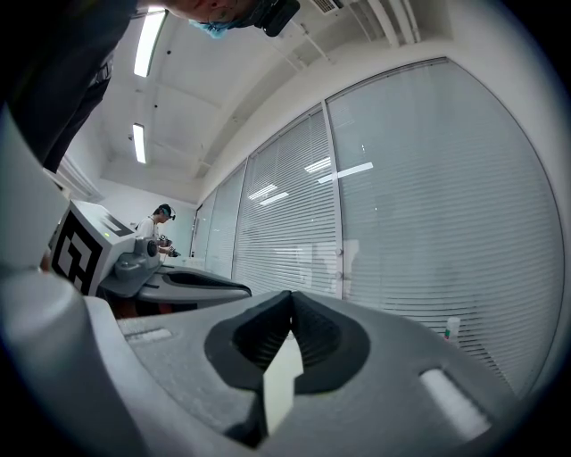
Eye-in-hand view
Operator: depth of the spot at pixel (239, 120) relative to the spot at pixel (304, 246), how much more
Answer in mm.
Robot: ~1440 millimetres
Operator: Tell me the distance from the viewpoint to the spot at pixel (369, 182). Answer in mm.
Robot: ~584 millimetres
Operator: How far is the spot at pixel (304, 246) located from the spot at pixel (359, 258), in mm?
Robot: ~323 millimetres
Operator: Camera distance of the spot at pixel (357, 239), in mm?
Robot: ~576 millimetres
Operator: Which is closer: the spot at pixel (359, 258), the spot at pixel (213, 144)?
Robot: The spot at pixel (359, 258)
